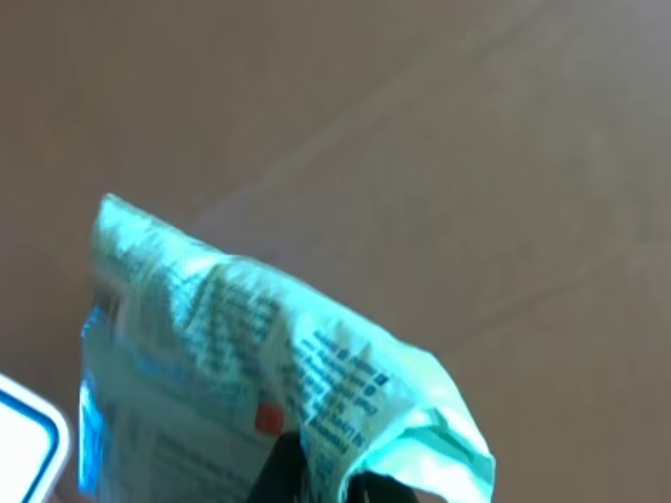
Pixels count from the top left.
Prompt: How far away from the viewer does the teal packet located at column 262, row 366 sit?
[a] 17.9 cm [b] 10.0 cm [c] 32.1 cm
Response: b

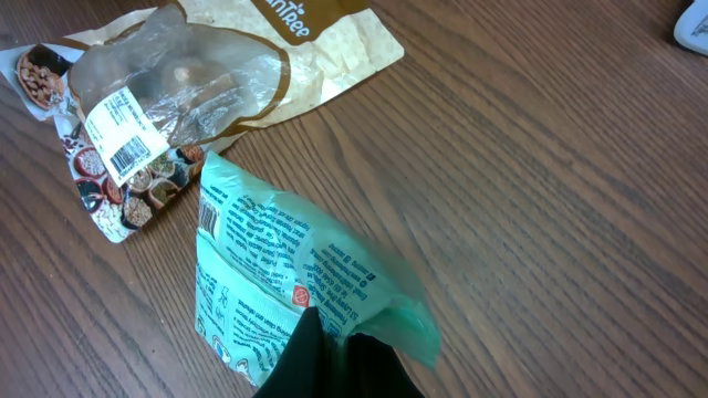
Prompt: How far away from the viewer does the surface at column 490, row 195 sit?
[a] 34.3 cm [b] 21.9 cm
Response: b

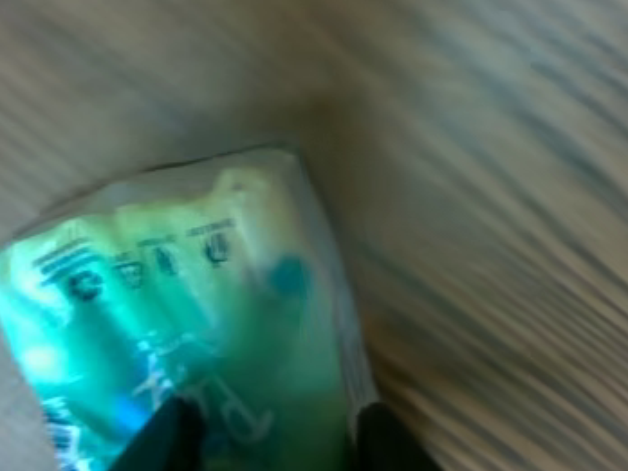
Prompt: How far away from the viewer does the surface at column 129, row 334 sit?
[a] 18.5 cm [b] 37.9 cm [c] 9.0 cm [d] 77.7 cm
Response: c

